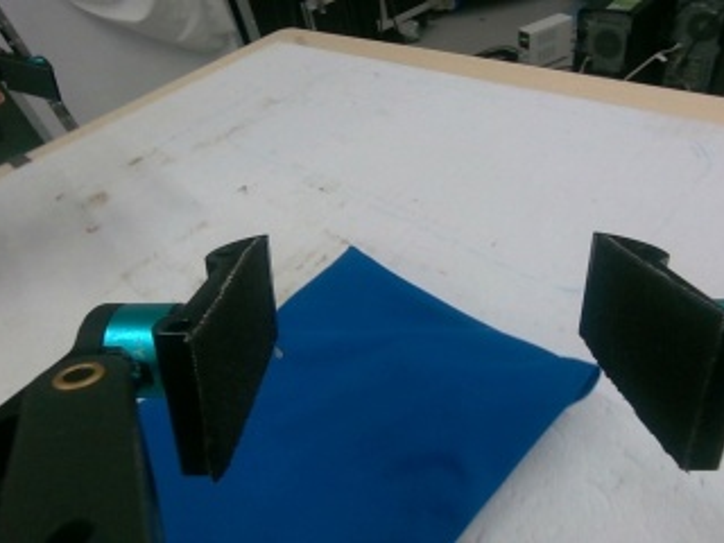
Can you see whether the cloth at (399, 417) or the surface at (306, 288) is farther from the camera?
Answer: the surface at (306, 288)
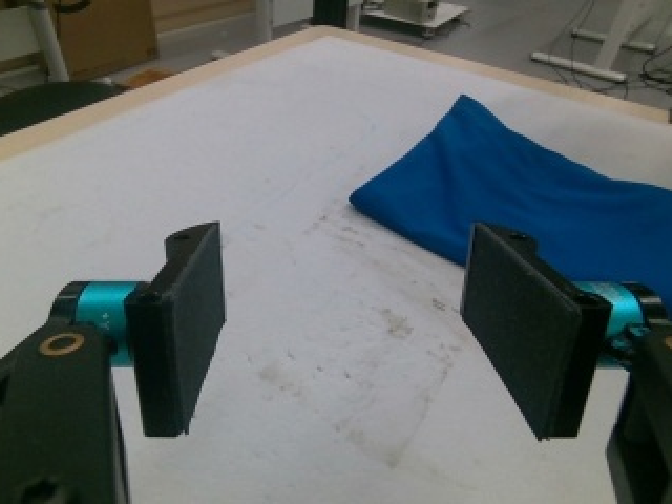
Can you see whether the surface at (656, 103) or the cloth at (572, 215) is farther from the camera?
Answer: the surface at (656, 103)
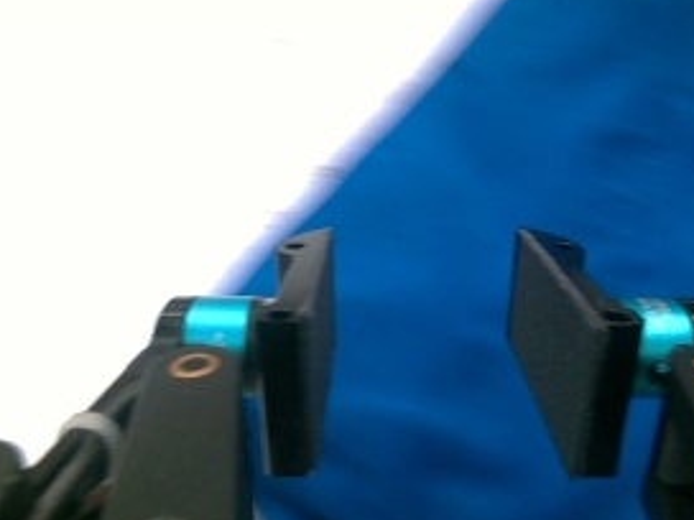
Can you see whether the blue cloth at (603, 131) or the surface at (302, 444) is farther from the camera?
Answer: the blue cloth at (603, 131)
